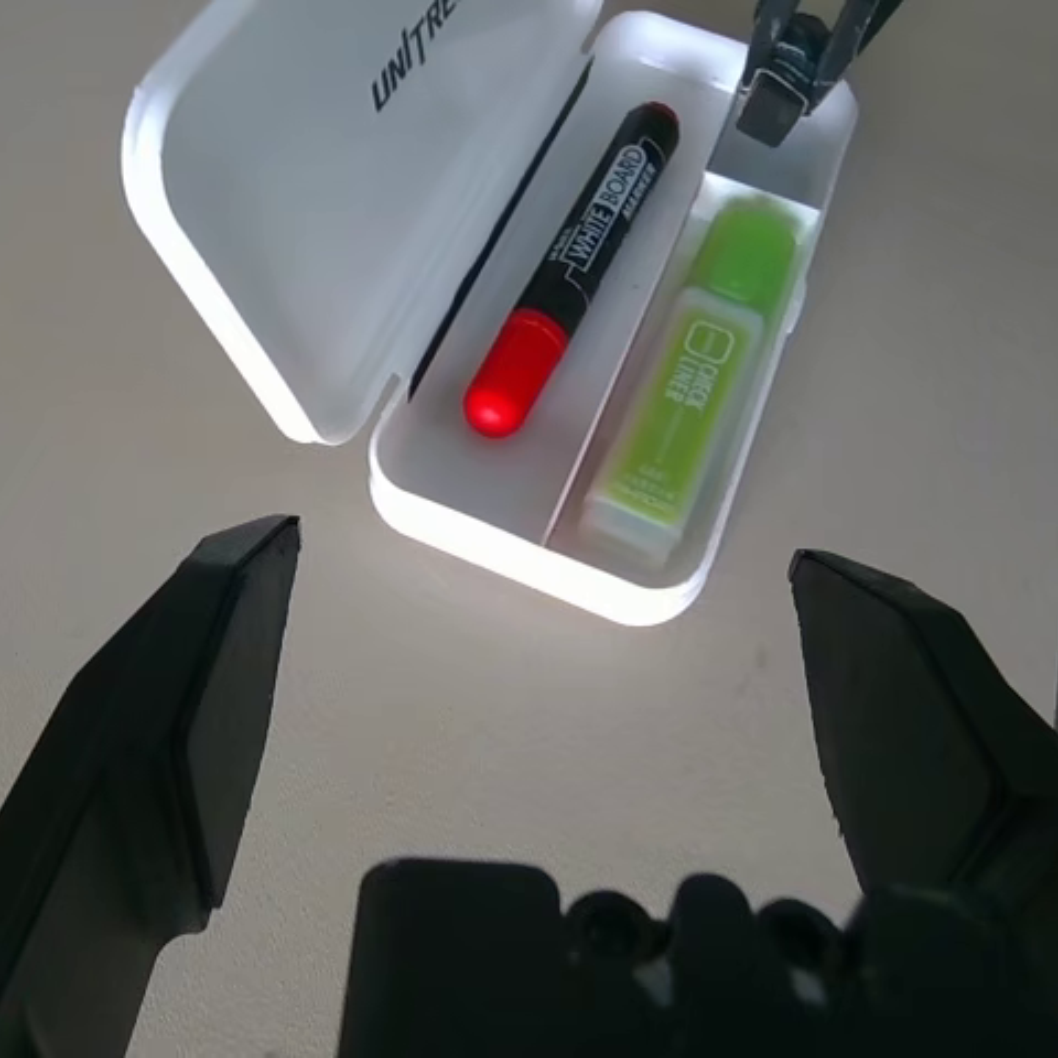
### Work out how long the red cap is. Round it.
3 cm

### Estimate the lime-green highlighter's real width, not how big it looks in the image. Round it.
2 cm

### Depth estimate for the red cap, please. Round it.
22 cm

